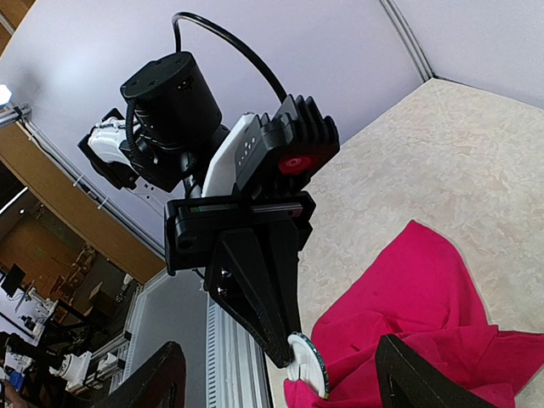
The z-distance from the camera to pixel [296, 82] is 72.7cm.
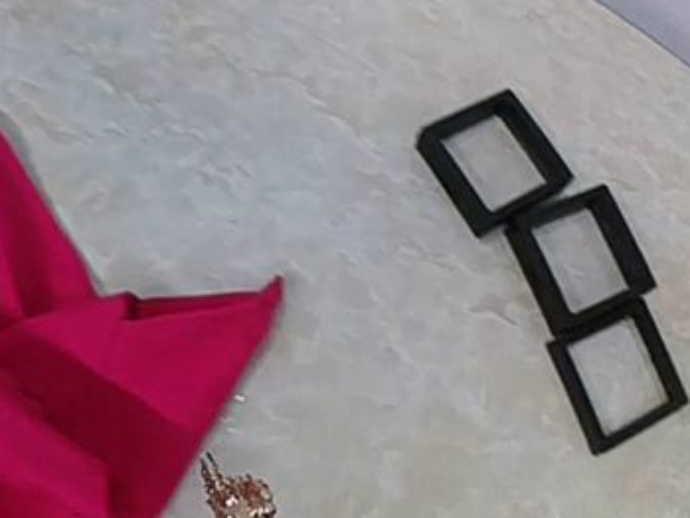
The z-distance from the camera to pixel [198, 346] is 31.7cm.
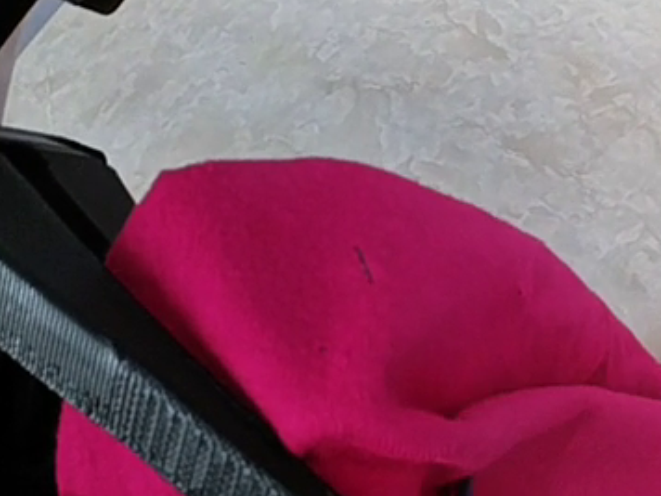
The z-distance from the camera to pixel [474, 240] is 9.5cm.
